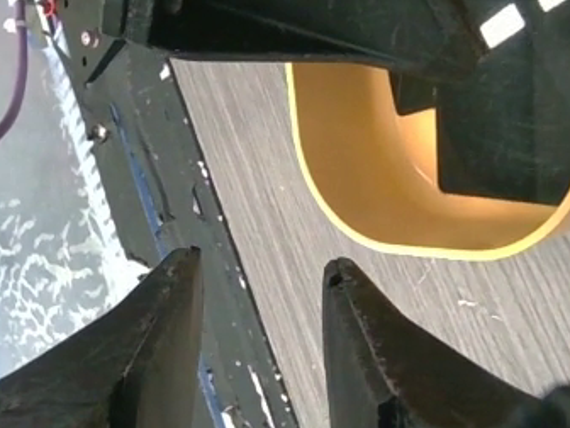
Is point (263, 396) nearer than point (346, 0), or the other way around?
point (346, 0)

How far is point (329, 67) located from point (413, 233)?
6.1cm

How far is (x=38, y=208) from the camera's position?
52.8 centimetres

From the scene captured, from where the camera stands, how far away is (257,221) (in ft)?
1.080

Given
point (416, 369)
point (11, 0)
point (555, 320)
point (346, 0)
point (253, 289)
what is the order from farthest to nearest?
point (11, 0) → point (253, 289) → point (555, 320) → point (346, 0) → point (416, 369)

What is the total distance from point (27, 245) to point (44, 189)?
0.221 ft

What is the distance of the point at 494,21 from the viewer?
0.212m

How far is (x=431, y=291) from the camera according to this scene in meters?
0.255

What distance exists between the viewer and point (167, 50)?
0.154 m

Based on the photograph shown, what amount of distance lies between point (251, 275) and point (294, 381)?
0.166ft

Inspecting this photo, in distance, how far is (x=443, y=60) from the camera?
17.0cm

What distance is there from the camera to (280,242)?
31.8 centimetres

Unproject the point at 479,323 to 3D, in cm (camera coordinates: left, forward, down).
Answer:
(-6.3, 24.1, 3.5)

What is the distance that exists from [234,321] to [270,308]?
0.031 metres

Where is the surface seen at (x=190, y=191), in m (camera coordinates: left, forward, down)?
(0.047, 0.368, -0.012)

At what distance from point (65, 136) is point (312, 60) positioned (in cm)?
33.9

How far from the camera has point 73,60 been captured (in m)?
0.443

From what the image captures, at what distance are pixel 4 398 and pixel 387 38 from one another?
0.388 ft

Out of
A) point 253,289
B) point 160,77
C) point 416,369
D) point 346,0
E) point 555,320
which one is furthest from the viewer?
point 160,77

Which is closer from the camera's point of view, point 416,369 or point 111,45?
point 416,369

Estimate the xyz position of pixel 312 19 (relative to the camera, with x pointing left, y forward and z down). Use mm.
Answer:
(-6, 162, -43)

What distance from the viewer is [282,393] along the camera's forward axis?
33.5cm
